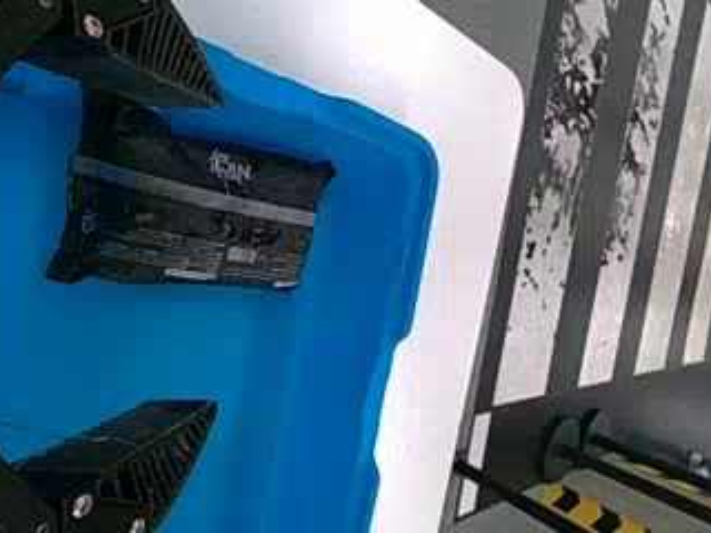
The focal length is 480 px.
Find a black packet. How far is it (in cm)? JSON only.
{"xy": [192, 212], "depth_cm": 23.1}
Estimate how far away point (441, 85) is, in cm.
38.2
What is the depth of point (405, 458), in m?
0.419
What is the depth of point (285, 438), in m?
0.325
